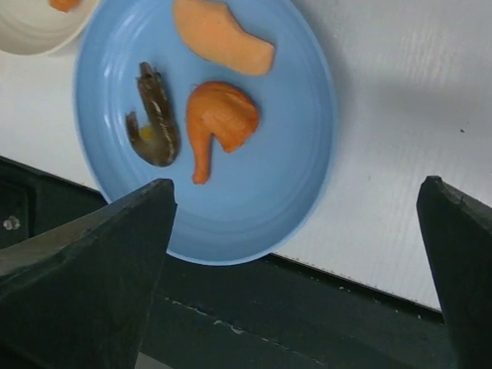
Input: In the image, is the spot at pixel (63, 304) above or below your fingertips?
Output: Below.
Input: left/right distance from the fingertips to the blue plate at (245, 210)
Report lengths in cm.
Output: Left by 3.7 cm.
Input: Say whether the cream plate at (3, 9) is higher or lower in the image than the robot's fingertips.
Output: Higher.
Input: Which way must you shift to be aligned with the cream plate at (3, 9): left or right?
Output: Left.
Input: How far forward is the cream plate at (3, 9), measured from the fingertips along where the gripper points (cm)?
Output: Approx. 22.0 cm.
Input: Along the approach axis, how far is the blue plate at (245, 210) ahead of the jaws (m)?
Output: Approx. 0.066 m.
